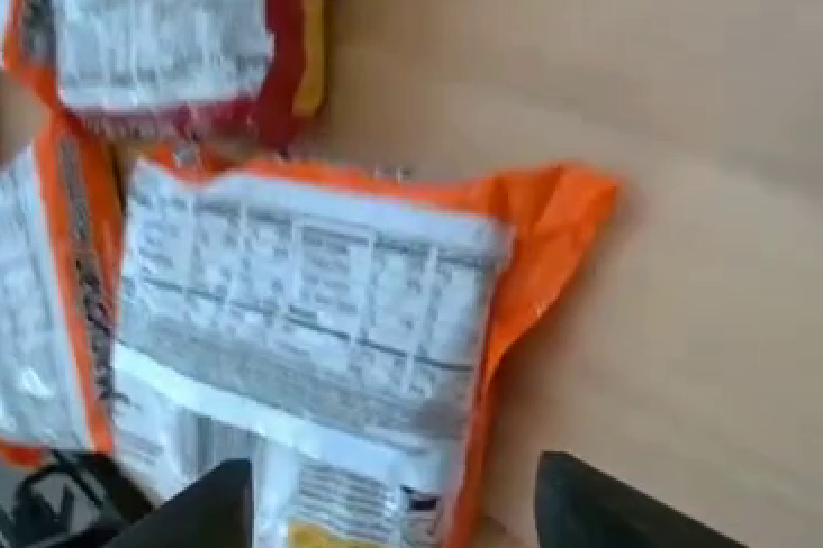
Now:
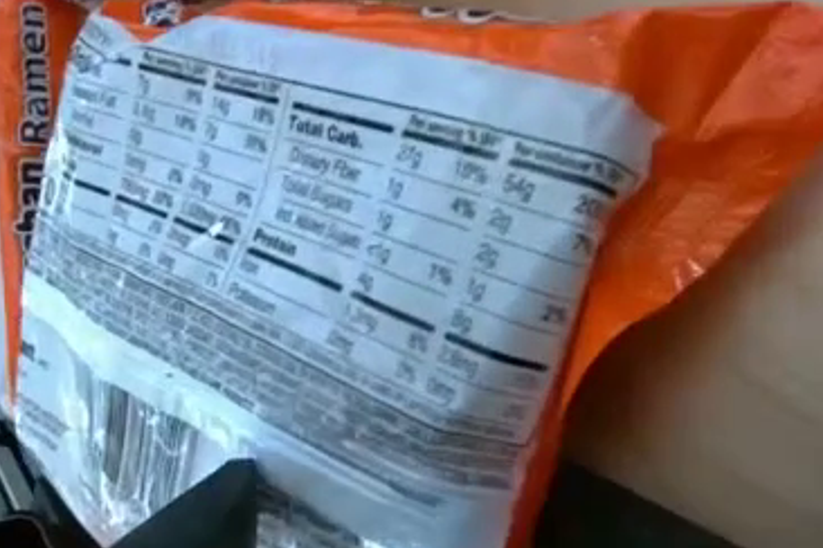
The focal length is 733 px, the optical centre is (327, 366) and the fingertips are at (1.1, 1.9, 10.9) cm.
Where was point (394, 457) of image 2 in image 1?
[396, 431]
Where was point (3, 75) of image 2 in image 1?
[52, 194]
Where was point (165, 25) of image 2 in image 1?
[201, 174]
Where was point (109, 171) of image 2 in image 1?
[179, 275]
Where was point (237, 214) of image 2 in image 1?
[274, 297]
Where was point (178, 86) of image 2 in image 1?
[222, 218]
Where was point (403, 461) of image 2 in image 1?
[401, 433]
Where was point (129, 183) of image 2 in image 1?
[194, 281]
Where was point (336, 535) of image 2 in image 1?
[365, 484]
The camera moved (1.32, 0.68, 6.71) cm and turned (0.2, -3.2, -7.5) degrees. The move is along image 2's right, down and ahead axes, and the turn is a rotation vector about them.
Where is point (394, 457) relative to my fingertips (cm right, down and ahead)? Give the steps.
Same point in image 1: (396, 431)
Lens distortion: small
Without the rotation = (396, 431) rotated by (-0.2, 3.2, 7.5) degrees = (428, 445)
Shift in x = 428 − 394 = 34 px
Pixels from centre = 428 − 327 = 101 px
Depth = (focal length × move right − pixels from centre × move ahead) ÷ shift = (733 × 1.32 − 101 × 6.71) ÷ 34 = (967.56 − 677.71) ÷ 34 = 289.85 ÷ 34 = 8.5 cm
Right of the camera = (x − centre x) × depth ÷ focal length = (394 − 327) × 8.5 ÷ 733 = 0.8 cm
Down from the camera = (y − centre y) × depth ÷ focal length = (457 − 366) × 8.5 ÷ 733 = 1.1 cm
Offset = (right, down, depth) − fingertips = (0.8, 1.1, 8.5) − (1.1, 1.9, 10.9) = (-0.3, -0.8, -2.4) cm
Between the fingers? maybe
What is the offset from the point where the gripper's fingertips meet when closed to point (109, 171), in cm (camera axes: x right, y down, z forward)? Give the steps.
Same point in image 1: (179, 275)
Lens distortion: small
Without the rotation = (179, 275) rotated by (-0.2, 3.2, 7.5) degrees = (234, 263)
Shift in x = 234 − 109 = 125 px
Pixels from centre = 234 − 327 = -93 px
Depth = (focal length × move right − pixels from centre × move ahead) ÷ shift = (733 × 1.32 − (-93) × 6.71) ÷ 125 = (967.56 − (-624.03)) ÷ 125 = 1591.59 ÷ 125 = 12.7 cm
Right of the camera = (x − centre x) × depth ÷ focal length = (109 − 327) × 12.7 ÷ 733 = -3.8 cm
Down from the camera = (y − centre y) × depth ÷ focal length = (171 − 366) × 12.7 ÷ 733 = -3.4 cm
Offset = (right, down, depth) − fingertips = (-3.8, -3.4, 12.7) − (1.1, 1.9, 10.9) = (-4.9, -5.3, 1.8) cm
Between the fingers? no
